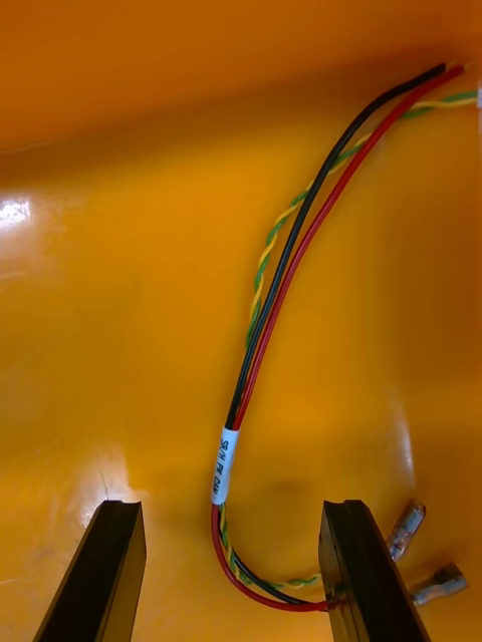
Looking through the camera, the spot at x=219, y=219 is about 3.7 in away.
The 3D distance between the spot at x=187, y=257 and the spot at x=219, y=219 comes to 0.5 in.
Relative to the camera, the spot at x=417, y=534 sits at a depth of 4.9 in.
